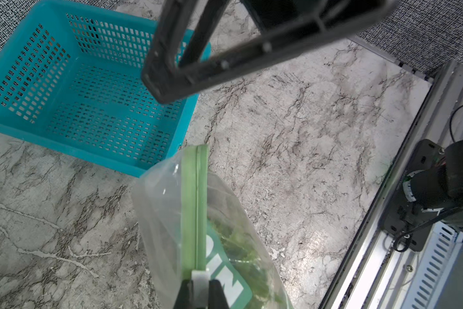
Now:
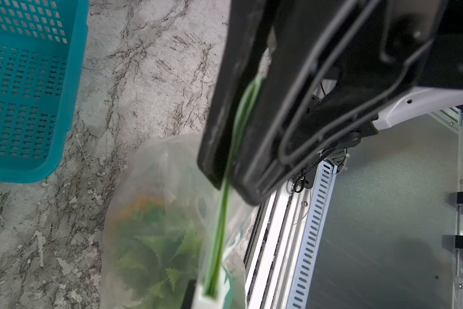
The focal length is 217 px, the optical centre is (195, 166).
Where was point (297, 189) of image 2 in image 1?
[398, 247]
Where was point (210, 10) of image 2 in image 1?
[312, 53]
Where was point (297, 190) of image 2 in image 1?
[399, 249]
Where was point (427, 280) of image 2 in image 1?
out of view
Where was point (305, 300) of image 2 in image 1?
out of view
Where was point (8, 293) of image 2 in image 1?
[111, 262]
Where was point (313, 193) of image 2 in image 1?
[423, 259]
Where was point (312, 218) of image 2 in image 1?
[417, 289]
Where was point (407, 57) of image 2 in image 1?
moved
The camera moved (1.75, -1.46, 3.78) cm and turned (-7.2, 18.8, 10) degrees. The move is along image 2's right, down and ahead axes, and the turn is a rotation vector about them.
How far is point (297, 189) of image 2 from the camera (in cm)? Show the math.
Same point in image 1: (398, 247)
Lens distortion: small, but non-square pixels can throw off triangulation
Depth by eye ~ 42.9 cm
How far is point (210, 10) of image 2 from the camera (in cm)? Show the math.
Same point in image 1: (312, 53)
Lens distortion: small, but non-square pixels can throw off triangulation
Depth by eye ~ 46.0 cm
